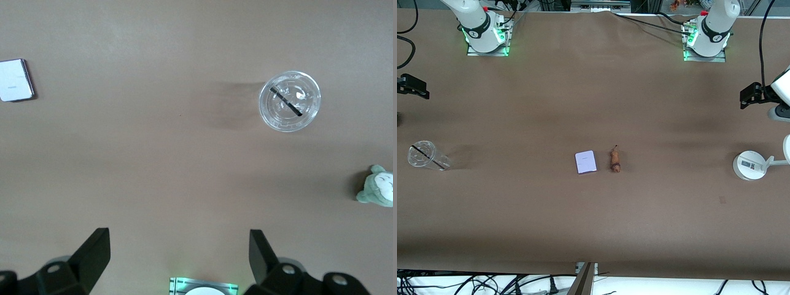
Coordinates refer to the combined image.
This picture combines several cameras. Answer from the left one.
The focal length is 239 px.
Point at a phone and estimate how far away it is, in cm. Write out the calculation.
Position in the image: (15, 80)
Endpoints: (13, 59), (17, 100)
Size in pixels = √((17 − 13)² + (100 − 59)²) = 41 px
Actual size ≈ 8.9 cm
Depth = focal length × actual size / size in pixels = 239 × 8.9 / 41 = 51.9 cm
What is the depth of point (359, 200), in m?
0.565
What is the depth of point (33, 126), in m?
0.576
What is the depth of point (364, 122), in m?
0.521
